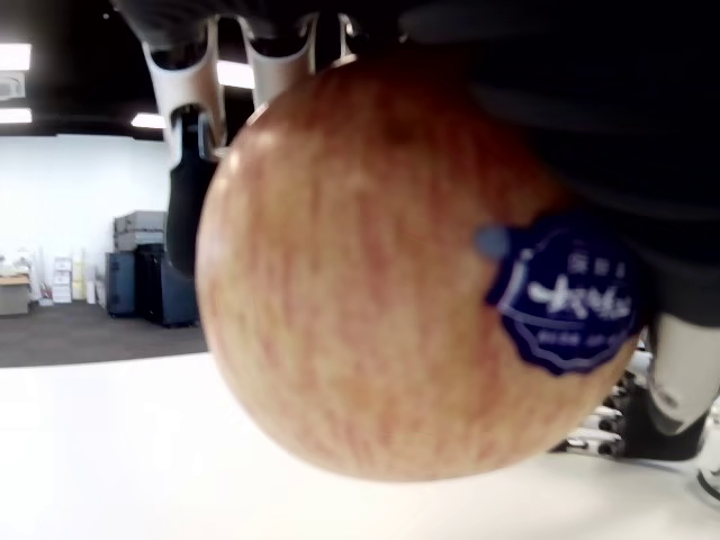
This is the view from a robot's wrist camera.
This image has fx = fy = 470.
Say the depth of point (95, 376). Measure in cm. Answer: 47.9 centimeters
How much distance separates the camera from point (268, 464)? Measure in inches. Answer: 12.4 inches
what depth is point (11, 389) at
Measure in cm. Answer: 38.6 centimeters
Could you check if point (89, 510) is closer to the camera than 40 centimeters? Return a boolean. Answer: true
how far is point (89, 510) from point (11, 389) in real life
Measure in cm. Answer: 27.9 centimeters
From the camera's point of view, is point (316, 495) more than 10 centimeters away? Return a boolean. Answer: true
